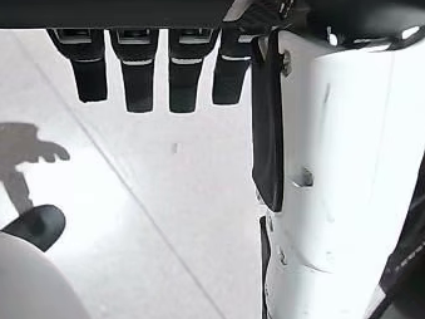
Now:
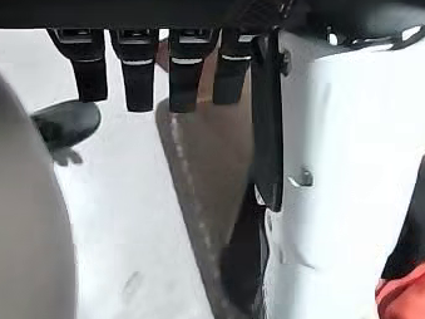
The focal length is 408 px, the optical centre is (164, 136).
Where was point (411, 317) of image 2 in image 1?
out of view
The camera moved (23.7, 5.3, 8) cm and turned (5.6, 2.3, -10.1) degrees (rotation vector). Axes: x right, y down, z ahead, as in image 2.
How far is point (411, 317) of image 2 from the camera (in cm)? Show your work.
Same point in image 1: out of view, so can't triangulate
Depth ≈ 44.3 cm
